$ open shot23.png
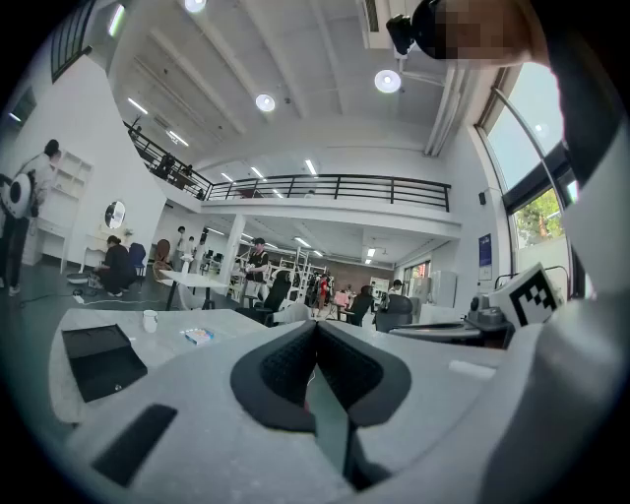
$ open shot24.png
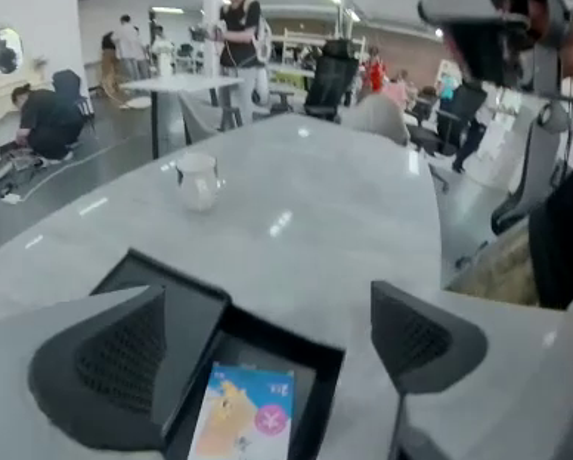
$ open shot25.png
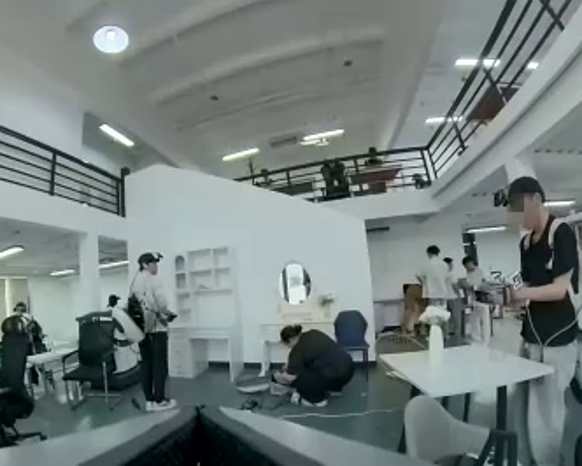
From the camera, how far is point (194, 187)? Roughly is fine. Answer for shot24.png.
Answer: 1 foot
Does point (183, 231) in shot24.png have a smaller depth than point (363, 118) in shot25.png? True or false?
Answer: true
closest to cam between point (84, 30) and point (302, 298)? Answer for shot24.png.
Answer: point (302, 298)
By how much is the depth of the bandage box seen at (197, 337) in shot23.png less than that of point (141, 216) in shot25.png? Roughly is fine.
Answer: 12 feet
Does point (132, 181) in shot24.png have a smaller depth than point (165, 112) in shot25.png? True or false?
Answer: true
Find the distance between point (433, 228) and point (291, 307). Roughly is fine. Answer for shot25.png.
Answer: 13 feet
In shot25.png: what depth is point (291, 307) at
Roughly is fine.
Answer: 12 feet
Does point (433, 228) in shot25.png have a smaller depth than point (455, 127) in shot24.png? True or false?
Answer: false
